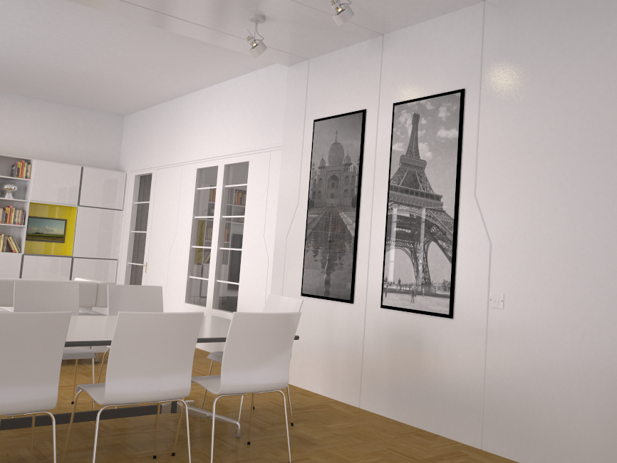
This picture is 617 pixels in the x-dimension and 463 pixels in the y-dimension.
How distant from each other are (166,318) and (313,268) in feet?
9.72

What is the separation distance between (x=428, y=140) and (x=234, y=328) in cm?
240

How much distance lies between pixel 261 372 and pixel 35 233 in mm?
7643

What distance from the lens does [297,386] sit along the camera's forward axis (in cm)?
625

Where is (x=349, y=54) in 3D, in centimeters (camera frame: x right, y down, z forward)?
(40, -171, 603)

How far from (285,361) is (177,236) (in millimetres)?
5467

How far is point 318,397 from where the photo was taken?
5.85 m

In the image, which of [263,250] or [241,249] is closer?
[263,250]

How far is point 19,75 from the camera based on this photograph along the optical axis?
886cm

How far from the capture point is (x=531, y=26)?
4.41 m

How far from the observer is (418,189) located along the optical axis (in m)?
5.14

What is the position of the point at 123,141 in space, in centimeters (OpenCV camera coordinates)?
(-322, -157, 1105)

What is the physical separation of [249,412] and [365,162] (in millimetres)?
2370

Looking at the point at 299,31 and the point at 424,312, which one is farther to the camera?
the point at 299,31

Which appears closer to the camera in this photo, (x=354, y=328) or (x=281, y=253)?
(x=354, y=328)

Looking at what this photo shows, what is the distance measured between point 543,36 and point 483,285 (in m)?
1.81

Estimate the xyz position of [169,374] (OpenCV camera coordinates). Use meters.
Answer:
(-0.74, 0.76, 3.43)

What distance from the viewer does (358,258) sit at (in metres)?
5.69

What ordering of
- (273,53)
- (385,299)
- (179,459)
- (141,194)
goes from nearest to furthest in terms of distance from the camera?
(179,459) → (385,299) → (273,53) → (141,194)

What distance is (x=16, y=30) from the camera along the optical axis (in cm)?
689

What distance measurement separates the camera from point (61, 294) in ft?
16.4

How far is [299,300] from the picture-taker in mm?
4931

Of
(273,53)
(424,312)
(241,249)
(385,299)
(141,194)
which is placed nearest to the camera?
(424,312)
